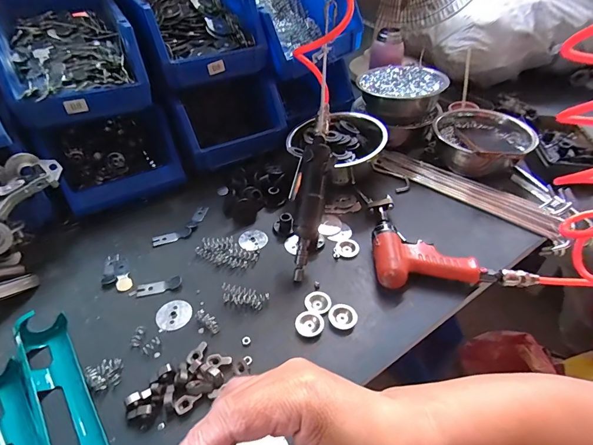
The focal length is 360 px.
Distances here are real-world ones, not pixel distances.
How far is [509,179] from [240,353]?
613mm

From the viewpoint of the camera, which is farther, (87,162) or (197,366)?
(87,162)

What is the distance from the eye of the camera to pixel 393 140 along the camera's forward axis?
0.77 m

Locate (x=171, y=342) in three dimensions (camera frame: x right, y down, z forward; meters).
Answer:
(-0.158, 0.152, 0.450)

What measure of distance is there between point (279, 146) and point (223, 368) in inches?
16.76

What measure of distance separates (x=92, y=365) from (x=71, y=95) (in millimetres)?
399

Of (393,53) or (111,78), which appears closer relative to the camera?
(111,78)

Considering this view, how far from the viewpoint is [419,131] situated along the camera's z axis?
75.8cm

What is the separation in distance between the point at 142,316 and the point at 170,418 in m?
0.14

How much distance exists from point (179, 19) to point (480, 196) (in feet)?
2.24

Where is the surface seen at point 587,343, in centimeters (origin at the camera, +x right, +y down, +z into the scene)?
(80.3, 33.4, 98.3)

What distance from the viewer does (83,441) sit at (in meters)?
0.37

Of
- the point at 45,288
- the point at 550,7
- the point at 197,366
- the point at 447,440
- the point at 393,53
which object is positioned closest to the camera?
the point at 447,440

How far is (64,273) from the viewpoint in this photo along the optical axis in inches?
21.06

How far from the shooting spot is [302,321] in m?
0.46

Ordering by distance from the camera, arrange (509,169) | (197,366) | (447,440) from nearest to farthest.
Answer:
(447,440)
(197,366)
(509,169)

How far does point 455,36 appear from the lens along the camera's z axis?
920mm

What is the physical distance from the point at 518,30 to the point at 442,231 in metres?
0.69

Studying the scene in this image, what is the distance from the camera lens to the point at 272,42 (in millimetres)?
669

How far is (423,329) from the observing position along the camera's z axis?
46.9 centimetres

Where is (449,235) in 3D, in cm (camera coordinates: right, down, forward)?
(26.2, 2.3, 60.9)

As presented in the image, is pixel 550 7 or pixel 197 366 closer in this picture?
pixel 197 366

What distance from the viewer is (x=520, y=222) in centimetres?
60.9
